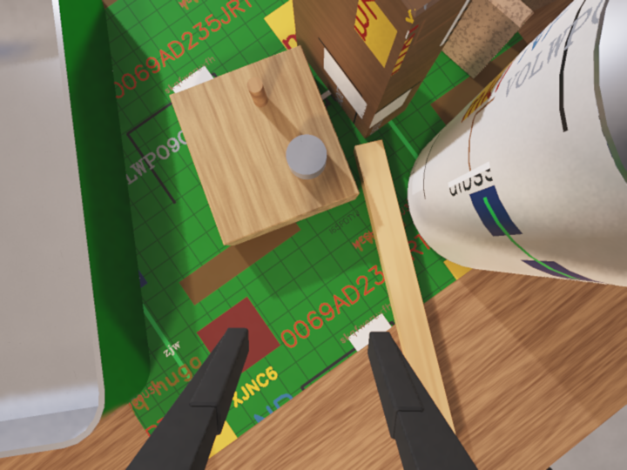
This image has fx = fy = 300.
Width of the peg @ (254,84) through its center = 0.3 inches
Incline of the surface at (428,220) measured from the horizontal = 90 degrees
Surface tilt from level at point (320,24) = 90 degrees
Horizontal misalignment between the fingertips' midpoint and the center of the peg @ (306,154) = 2.8 inches
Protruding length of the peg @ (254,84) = 0.5 inches
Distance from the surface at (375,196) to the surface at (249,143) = 2.6 inches
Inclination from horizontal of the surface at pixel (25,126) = 0 degrees
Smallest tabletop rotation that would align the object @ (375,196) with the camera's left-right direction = 77 degrees
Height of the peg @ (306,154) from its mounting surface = 0.3 inches
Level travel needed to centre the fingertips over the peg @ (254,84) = 4.1 inches
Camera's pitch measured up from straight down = 3 degrees
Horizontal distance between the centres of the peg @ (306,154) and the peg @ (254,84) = 1.4 inches
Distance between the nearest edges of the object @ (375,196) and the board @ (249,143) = 0.2 inches
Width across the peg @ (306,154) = 0.7 inches
